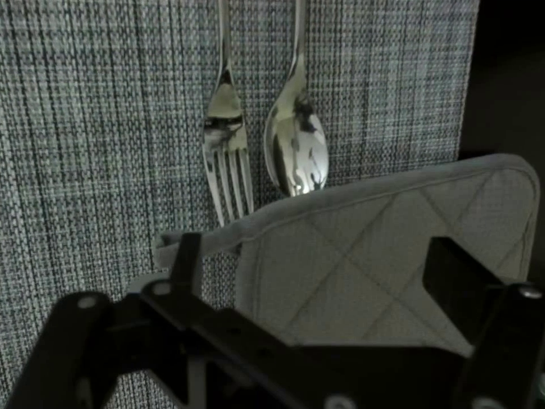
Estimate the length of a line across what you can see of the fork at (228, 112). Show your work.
Real size ~ 1.7 cm
Opposite edges: (206, 114), (242, 111)
Apparent size = sqrt((242 - 206)**2 + (114 - 111)**2) = 36 px
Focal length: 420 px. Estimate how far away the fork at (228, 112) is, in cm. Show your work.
Distance from the camera = focal length * real size / apparent size = 420 * 1.7 / 36 = 19.8 cm
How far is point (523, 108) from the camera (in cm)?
24.9
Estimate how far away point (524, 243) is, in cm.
26.9
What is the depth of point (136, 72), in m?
0.18
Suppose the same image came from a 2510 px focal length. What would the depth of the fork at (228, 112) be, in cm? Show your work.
Distance from the camera = focal length * real size / apparent size = 2510 * 1.7 / 36 = 118.5 cm
